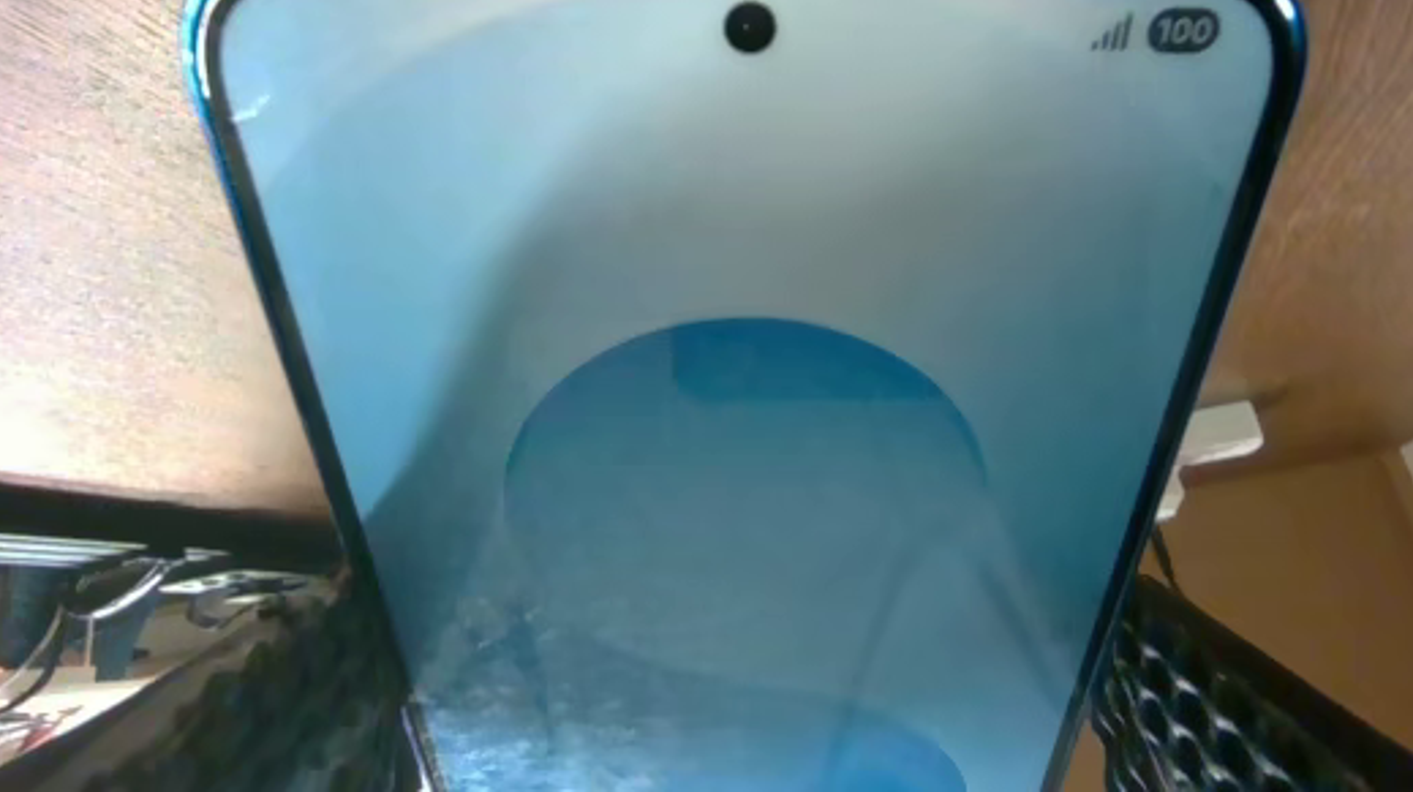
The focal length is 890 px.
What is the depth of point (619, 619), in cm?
8.9
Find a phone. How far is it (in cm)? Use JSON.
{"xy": [750, 216], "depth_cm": 6.7}
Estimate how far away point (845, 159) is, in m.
0.065
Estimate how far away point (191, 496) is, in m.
0.427
